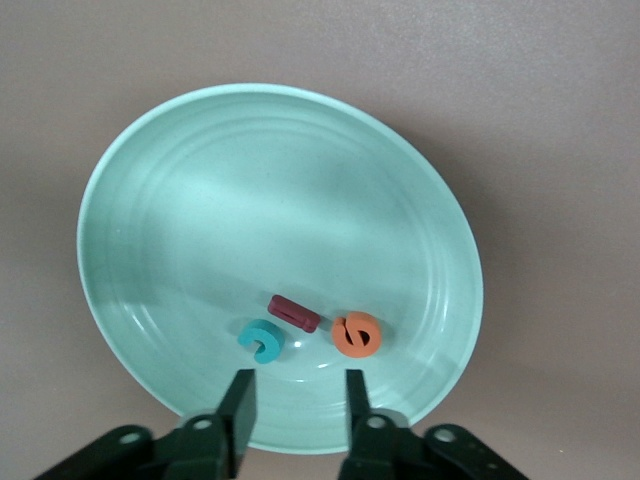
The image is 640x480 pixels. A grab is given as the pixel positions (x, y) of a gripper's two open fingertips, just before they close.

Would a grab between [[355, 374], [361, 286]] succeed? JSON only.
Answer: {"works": true}

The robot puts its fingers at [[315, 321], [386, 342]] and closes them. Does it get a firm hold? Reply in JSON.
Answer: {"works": false, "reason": "blocked"}

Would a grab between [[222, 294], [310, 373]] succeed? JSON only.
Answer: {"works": true}

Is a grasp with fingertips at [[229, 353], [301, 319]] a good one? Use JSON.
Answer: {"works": false, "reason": "blocked"}

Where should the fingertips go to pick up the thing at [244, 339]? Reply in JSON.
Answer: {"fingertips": [[229, 304], [297, 369]]}

